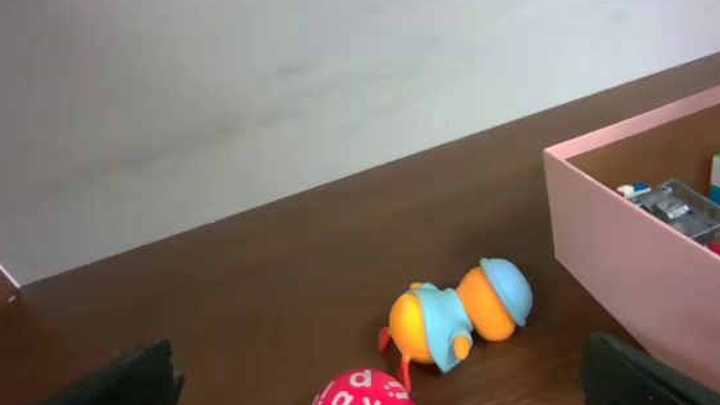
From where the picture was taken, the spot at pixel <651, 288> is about 22.3 cm away.
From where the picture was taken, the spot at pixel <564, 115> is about 58.1 cm away.
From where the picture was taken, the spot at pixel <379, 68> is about 57.6 cm away.
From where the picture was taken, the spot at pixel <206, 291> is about 48.4 cm away.
